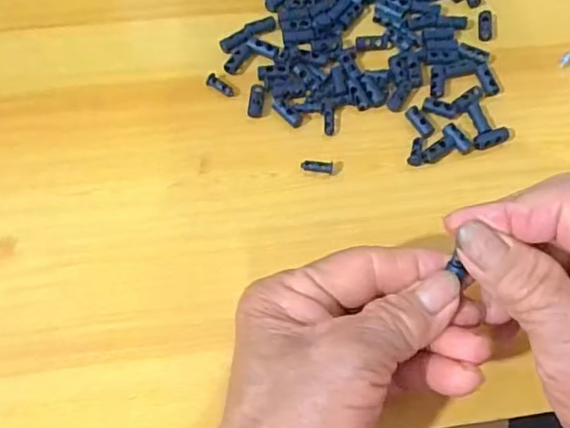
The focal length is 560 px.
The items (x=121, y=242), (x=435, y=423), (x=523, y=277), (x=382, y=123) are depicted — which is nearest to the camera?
(x=523, y=277)

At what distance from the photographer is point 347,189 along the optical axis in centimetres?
29.3

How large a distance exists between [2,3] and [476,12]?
287 mm

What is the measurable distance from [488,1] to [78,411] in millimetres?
320

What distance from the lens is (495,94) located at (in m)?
0.314

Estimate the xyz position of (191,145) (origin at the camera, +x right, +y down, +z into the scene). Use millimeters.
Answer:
(-50, -37, 298)

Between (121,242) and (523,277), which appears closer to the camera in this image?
(523,277)

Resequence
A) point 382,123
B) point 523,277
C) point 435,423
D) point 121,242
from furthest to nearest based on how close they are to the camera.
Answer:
point 382,123, point 121,242, point 435,423, point 523,277

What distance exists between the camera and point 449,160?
29.9 centimetres

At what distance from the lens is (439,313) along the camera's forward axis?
20.8cm

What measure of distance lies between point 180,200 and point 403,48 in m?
0.157

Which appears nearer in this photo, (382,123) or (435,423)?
(435,423)

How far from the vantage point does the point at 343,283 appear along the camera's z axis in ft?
0.695

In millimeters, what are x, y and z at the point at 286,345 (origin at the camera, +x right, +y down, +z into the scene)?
(0, 45, 192)

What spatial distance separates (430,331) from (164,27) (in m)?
0.235

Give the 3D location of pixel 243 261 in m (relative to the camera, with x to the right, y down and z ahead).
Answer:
(-0.020, 0.023, 0.272)

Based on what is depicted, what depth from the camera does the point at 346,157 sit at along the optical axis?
299 millimetres

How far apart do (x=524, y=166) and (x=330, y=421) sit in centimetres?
19.2

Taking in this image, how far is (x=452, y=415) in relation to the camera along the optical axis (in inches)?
9.67

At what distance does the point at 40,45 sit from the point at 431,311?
26.5 centimetres

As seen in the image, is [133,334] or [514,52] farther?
[514,52]

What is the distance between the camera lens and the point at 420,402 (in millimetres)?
248

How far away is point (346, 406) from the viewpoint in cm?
17.6
